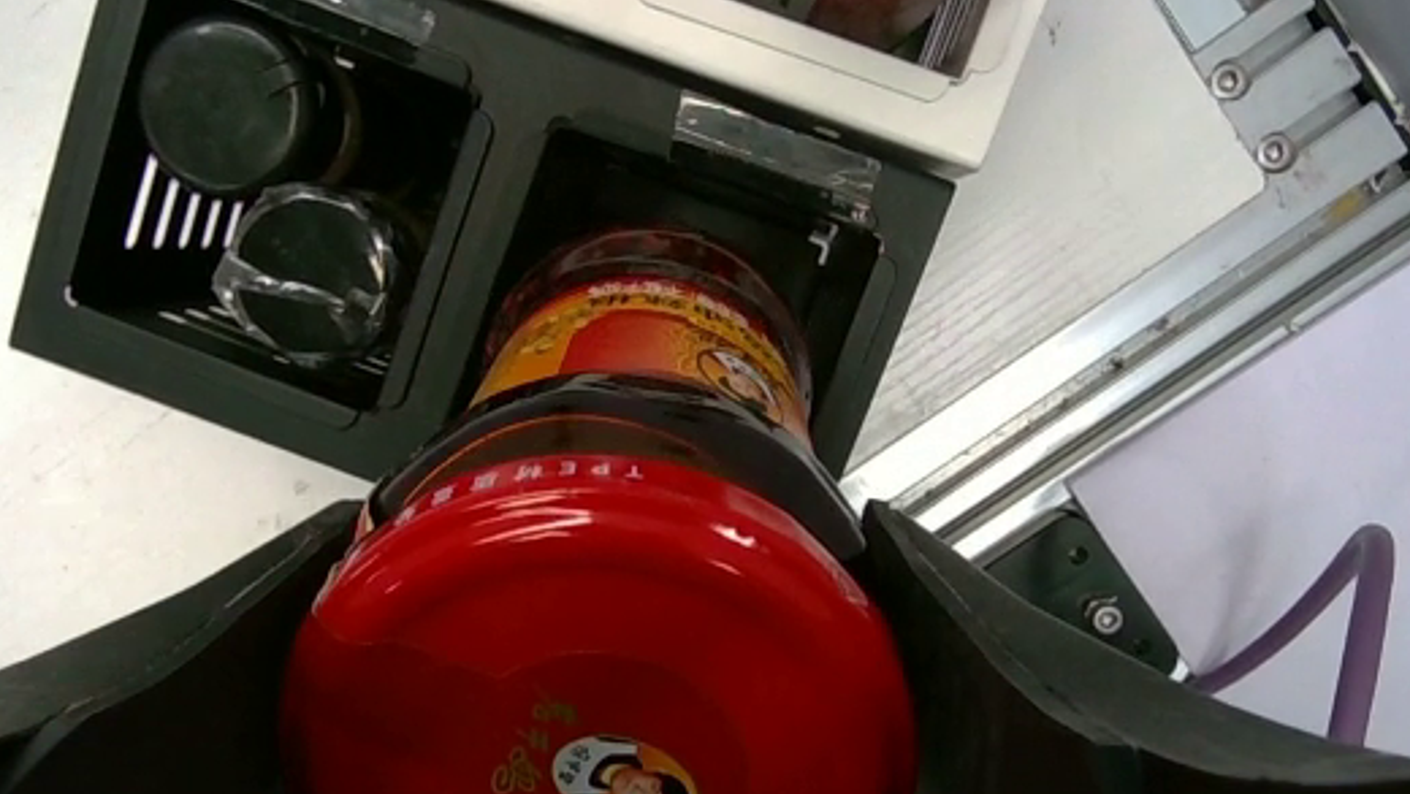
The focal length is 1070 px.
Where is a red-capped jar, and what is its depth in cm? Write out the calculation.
Pixel: (600, 760)
Opposite edges: (283, 726), (836, 560)
Size in the image = sqrt((836 - 283)**2 + (726 - 560)**2) = 577 px
True size ~ 5.6 cm
Depth = focal length * true size / size in the image = 1070 * 5.6 / 577 = 10.4 cm
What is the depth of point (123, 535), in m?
0.383
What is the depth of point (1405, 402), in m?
0.350
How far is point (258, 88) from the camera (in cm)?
22.8
